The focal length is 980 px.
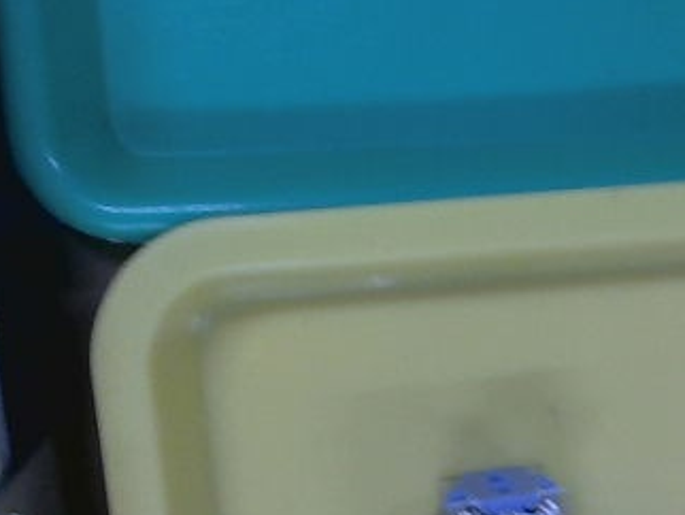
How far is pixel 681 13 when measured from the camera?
0.274 metres

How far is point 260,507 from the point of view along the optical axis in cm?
28.9

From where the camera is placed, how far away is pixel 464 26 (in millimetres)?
273

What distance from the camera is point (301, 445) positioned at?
287mm

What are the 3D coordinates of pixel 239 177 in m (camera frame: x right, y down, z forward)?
(-0.027, -0.021, 0.265)

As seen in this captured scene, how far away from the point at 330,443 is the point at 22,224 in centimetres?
10.6

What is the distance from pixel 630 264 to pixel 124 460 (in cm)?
14.8

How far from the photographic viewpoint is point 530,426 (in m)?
0.287

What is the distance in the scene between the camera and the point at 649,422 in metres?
0.287

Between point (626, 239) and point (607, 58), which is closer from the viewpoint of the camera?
point (626, 239)

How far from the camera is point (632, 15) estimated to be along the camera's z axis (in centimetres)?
27.4

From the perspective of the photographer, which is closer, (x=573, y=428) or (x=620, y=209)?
(x=620, y=209)

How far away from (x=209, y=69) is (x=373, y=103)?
0.150ft

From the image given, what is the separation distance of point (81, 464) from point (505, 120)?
0.156 metres

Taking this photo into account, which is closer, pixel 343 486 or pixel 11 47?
pixel 11 47

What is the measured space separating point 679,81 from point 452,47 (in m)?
0.066

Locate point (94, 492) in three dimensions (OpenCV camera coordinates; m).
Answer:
(-0.071, 0.068, 0.287)

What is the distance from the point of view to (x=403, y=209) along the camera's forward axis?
9.91 inches

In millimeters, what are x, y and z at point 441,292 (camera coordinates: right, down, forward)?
(28, 10, 281)

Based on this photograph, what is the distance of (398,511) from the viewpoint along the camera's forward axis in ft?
0.953

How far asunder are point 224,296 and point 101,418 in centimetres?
4.4
